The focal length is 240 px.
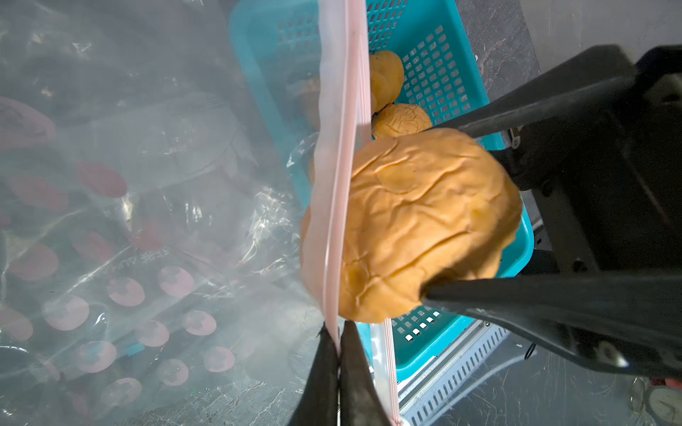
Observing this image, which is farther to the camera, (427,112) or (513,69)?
(513,69)

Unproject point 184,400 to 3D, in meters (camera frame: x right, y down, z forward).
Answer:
(-0.163, 0.194, 0.249)

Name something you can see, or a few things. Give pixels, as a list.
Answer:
- zipper bag (338,110)

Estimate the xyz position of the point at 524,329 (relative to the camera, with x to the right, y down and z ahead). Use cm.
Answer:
(7.0, 4.5, 9.1)

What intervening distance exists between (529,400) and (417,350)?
38.8cm

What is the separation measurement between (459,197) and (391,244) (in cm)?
3.0

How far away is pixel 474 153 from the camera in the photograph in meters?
0.091

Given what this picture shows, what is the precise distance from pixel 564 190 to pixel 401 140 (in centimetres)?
8.3

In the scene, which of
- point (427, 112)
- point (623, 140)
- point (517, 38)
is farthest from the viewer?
point (517, 38)

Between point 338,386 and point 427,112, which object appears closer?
point 338,386

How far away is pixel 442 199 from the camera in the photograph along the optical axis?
0.087 m

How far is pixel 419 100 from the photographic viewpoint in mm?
344

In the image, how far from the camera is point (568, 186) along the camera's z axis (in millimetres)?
110

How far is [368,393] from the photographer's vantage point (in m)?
0.063

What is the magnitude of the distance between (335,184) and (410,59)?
32.6 centimetres

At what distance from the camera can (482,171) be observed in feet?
0.295

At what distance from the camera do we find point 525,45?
504 millimetres

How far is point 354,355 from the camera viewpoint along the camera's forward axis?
0.075 m
